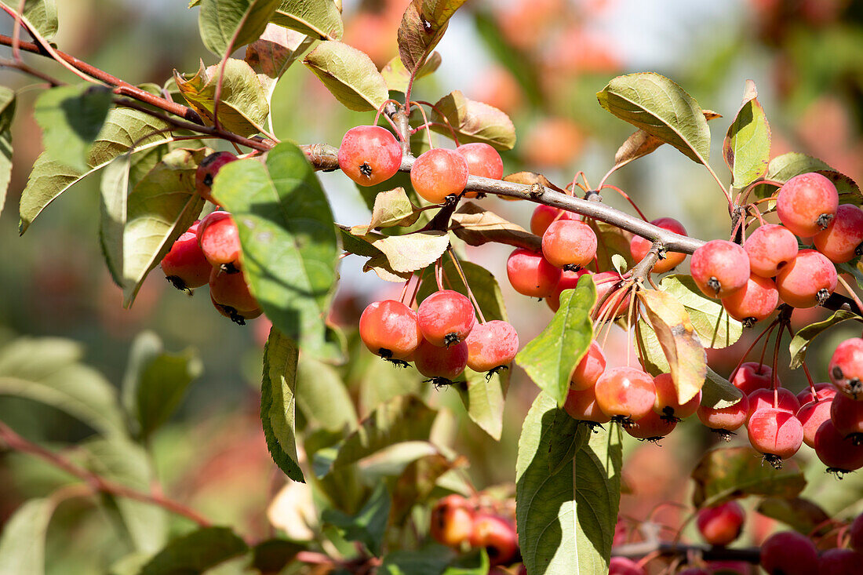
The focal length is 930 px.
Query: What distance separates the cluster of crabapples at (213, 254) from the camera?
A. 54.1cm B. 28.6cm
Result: B
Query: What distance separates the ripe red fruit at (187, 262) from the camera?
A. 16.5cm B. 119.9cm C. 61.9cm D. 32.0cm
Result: D
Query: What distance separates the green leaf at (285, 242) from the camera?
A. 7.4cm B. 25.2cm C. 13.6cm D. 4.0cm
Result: B
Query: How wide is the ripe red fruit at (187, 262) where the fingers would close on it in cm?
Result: 2.2cm
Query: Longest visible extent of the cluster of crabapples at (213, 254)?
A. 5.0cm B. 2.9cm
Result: A
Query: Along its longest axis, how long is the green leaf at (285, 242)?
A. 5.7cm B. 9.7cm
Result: A
